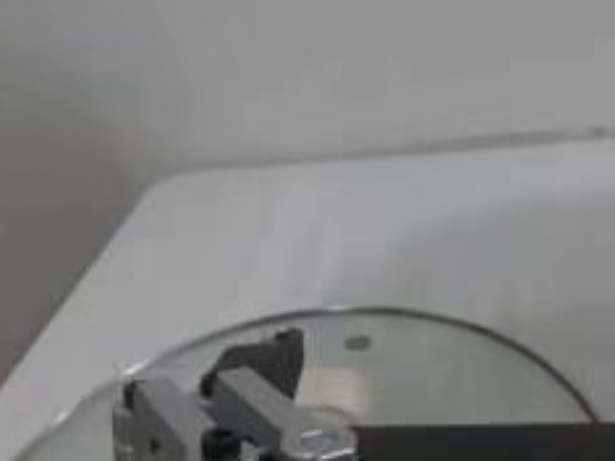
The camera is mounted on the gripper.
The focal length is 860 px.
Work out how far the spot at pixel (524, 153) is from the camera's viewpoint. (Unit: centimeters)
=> 64.8 cm
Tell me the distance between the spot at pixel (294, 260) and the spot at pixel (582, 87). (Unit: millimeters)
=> 261 mm
